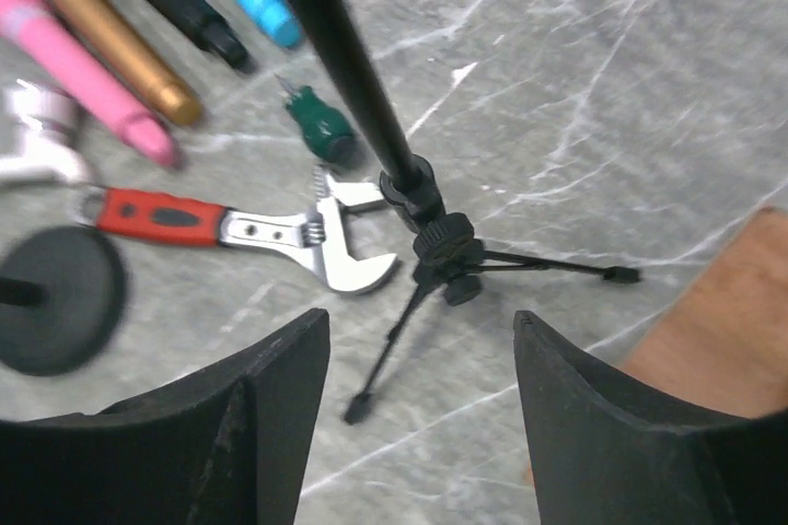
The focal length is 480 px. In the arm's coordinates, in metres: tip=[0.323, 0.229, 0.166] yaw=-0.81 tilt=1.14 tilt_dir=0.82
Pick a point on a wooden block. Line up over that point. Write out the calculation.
Wooden block: at (743, 349)
Going straight down, the gripper lands at: (462, 354)
Error right in the picture ≈ 0.162 m
Error up in the picture ≈ 0.000 m
Picture right, in the arm's axes = (cos(yaw), sin(yaw)) = (cos(-0.81), sin(-0.81)) = (0.689, -0.724)
Picture up, in the arm's axes = (-sin(yaw), cos(yaw)) = (0.724, 0.689)
Move = error right × picture right + error up × picture up = 0.162 × (0.689, -0.724) + 0.000 × (0.724, 0.689) = (0.112, -0.117) m
Goal = tip + move = (0.323, 0.229) + (0.112, -0.117) = (0.435, 0.112) m
Length of the move = √(0.112² + (-0.117)²) = 0.162 m
Lined up already (within 0.02 m)? 0.162 ≥ 0.02, so no
